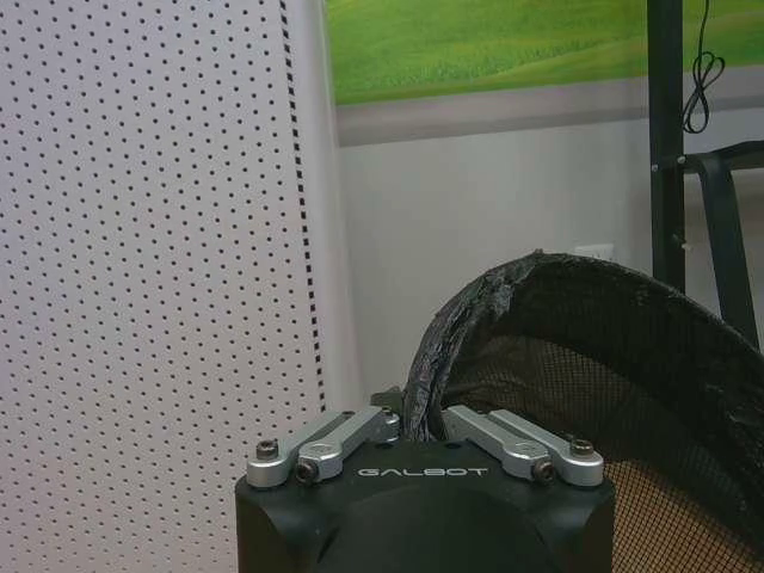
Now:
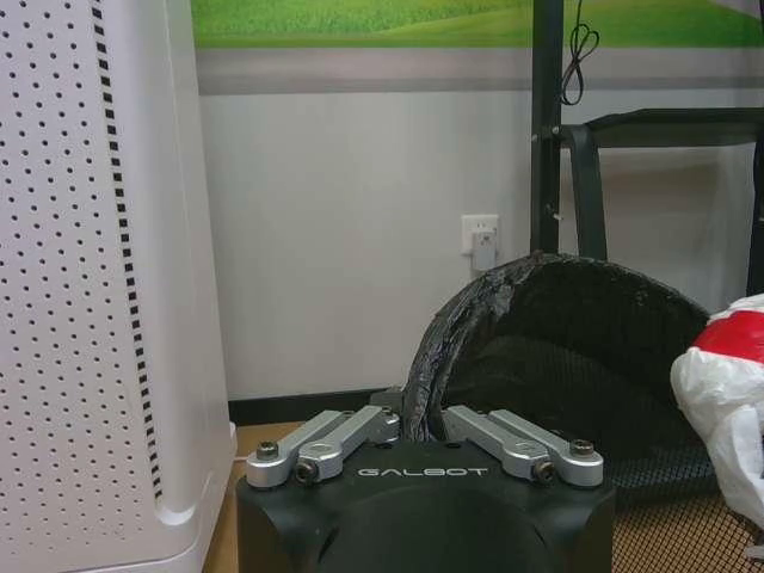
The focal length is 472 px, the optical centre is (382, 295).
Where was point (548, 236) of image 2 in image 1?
[674, 266]
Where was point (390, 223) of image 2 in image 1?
[504, 258]
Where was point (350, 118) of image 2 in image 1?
[462, 159]
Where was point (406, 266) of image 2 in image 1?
hidden
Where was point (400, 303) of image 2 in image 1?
hidden
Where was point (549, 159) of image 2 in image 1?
[674, 189]
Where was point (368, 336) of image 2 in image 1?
hidden
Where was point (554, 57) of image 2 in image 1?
[675, 86]
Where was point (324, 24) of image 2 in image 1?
[436, 74]
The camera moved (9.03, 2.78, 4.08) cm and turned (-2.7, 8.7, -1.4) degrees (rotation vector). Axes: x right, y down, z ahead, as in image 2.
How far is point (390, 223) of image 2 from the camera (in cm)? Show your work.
Match in image 1: (504, 258)
Lens distortion: small
Without the rotation = (504, 258) rotated by (2.7, -8.7, 1.4) degrees = (431, 239)
Disparity in x = 431 - 390 = 41 px
Pixels from centre = 431 - 382 = 49 px
Depth = (focal length * move right - pixels from centre * move ahead) / disparity = (472 * 9.03 - 49 * 4.08) / 41 = (4262.16 - 199.92) / 41 = 4062.24 / 41 = 99.1 cm
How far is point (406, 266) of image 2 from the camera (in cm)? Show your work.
Match in image 1: hidden, so can't triangulate
Depth: about 100.2 cm
